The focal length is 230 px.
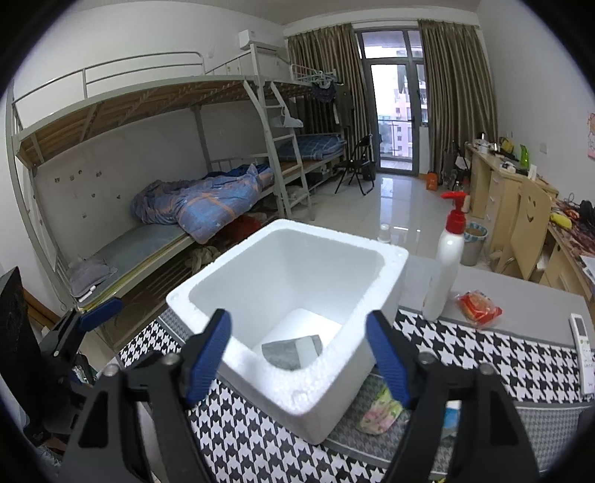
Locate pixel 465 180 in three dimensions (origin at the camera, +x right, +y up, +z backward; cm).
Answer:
(206.2, 90.4, -214.7)

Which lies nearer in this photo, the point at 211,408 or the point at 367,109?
the point at 211,408

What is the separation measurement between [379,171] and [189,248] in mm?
3249

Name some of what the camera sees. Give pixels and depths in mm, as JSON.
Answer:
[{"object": "white foam box", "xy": [387, 294], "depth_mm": 164}, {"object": "grey cloth", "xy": [290, 351], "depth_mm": 264}]

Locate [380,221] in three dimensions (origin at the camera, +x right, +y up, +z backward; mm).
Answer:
(818, 314, -2144)

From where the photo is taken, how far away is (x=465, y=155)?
2.355 m

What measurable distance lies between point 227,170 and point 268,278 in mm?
2582

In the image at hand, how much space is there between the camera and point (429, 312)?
0.298 metres

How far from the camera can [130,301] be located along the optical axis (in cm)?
142.8

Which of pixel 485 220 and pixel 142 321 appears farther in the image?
pixel 485 220

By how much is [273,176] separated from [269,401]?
6.775 ft

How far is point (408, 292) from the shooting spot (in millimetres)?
369

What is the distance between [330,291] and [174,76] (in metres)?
2.799

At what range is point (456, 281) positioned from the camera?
0.361m

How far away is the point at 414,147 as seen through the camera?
3.039m

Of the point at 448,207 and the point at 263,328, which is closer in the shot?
the point at 263,328

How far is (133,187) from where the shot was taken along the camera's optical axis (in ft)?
5.587

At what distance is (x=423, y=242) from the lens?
1.750 metres
